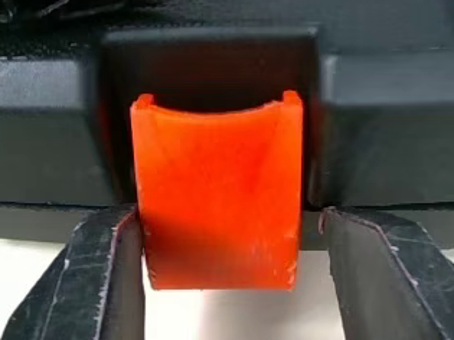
> Before I pick it up, is the orange latch seen at (218, 175) wider than 4 centimetres? Answer in JSON.
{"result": false}
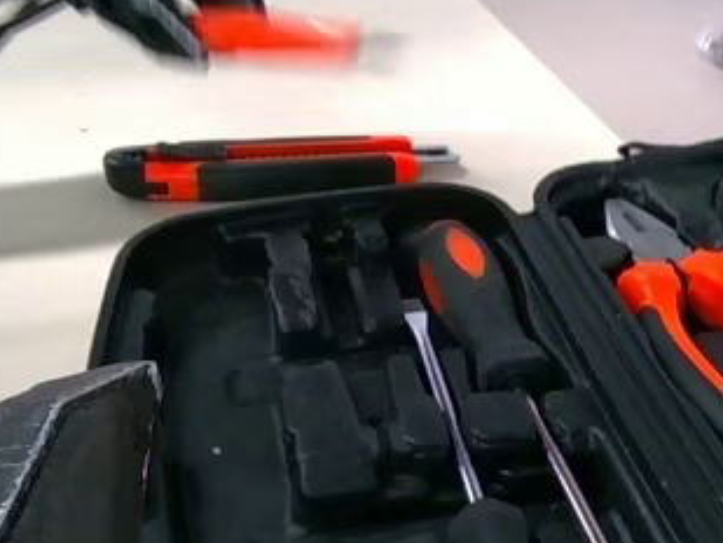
> Before I pick it up, is the screwdriver handle seen at (466, 286) wider than 1 centimetre? Answer in JSON.
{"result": true}
